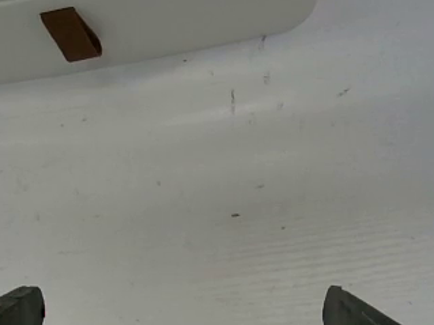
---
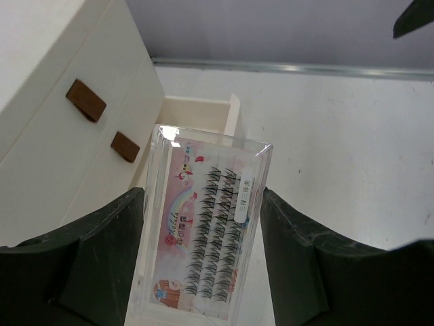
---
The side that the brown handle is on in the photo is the left.
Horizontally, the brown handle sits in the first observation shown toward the left.
